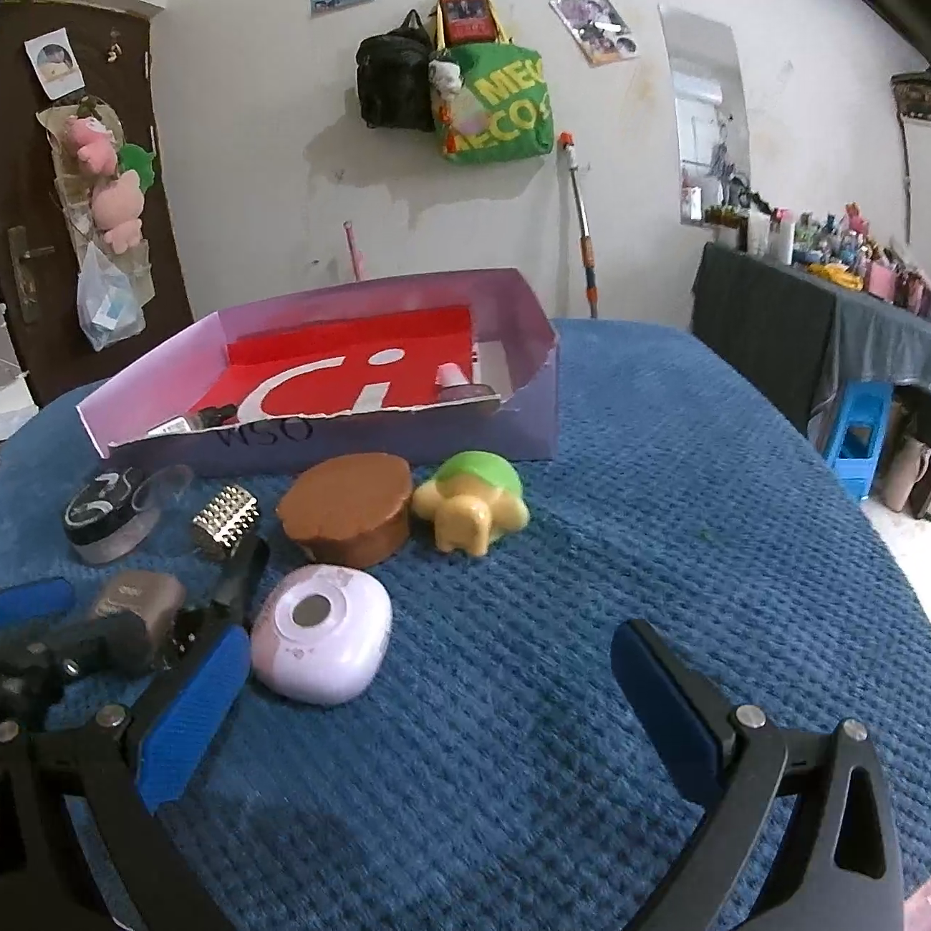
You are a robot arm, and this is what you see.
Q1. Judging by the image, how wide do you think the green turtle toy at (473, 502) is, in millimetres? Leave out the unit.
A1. 42

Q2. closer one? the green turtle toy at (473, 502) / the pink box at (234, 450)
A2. green turtle toy

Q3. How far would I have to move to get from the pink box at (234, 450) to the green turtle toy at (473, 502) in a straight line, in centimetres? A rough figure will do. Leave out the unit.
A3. 15

